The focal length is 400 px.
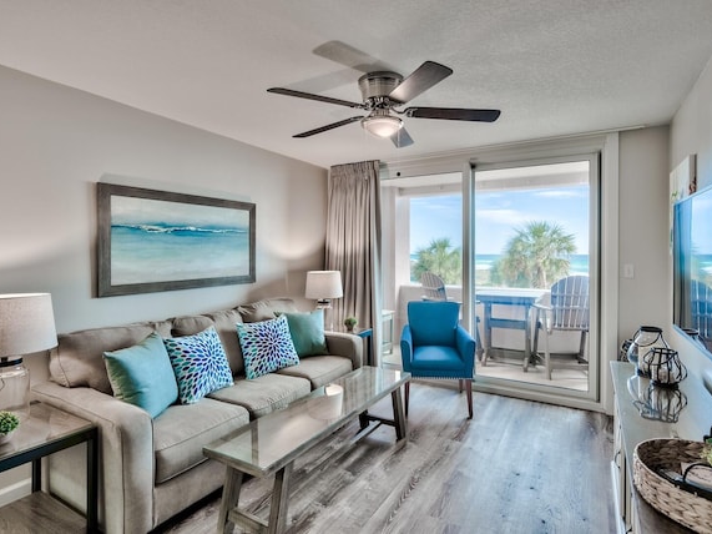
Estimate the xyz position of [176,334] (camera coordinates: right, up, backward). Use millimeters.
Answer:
(-1269, -482, -2915)

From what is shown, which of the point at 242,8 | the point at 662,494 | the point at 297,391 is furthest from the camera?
the point at 297,391

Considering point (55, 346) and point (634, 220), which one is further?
point (634, 220)

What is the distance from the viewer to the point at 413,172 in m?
4.36

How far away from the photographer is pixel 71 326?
2.58 meters

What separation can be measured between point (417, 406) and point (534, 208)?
2.18 meters

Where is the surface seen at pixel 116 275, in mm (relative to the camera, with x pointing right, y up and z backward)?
(-1617, -55, -2799)

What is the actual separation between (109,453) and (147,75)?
79.3 inches

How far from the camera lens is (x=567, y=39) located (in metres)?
1.90

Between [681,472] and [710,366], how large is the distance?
103cm

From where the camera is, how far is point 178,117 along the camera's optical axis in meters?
3.10

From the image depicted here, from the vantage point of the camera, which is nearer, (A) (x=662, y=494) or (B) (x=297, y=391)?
(A) (x=662, y=494)

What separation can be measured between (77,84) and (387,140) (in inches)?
87.9

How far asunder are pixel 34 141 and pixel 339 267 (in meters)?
2.89

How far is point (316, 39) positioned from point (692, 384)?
8.45ft

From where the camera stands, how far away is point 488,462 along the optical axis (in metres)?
2.67

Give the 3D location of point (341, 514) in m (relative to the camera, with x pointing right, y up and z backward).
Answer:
(-0.08, -1.32, -2.16)

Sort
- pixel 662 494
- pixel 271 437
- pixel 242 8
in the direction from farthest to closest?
pixel 271 437
pixel 242 8
pixel 662 494

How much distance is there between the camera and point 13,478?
2.33 meters

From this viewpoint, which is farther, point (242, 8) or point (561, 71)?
point (561, 71)

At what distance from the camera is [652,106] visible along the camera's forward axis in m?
2.74

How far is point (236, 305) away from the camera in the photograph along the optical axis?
147 inches

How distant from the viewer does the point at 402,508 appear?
220cm
